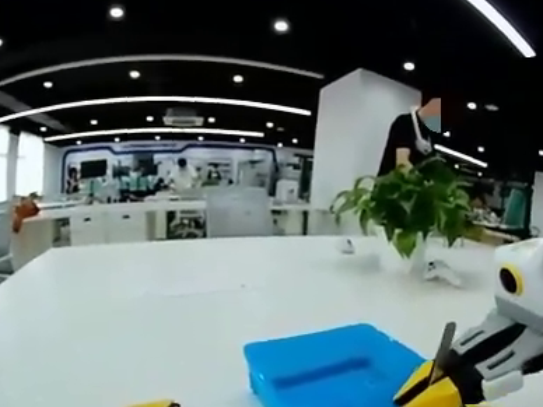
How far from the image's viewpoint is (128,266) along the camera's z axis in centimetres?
73.7

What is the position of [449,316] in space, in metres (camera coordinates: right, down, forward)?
(0.341, 0.209, 0.460)

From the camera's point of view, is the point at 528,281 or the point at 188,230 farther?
the point at 188,230

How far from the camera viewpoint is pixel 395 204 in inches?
27.85

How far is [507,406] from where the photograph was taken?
0.19m

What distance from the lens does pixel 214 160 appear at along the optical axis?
5.39m

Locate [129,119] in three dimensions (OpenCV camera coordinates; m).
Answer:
(-2.822, -1.757, 5.217)

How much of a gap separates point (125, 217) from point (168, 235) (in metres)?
2.21

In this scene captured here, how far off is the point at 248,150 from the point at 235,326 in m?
5.18

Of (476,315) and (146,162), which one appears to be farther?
(146,162)

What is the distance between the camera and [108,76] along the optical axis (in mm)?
3773

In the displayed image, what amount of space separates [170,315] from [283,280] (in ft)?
0.98

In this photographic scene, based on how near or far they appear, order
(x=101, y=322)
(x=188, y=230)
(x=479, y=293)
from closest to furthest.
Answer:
(x=101, y=322), (x=479, y=293), (x=188, y=230)

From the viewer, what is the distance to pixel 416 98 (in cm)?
336.2

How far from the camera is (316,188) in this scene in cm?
385.8

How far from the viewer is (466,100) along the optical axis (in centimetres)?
343.3

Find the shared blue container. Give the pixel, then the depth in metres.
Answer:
[326,383], 0.282 metres

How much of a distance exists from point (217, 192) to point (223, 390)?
167.7 centimetres
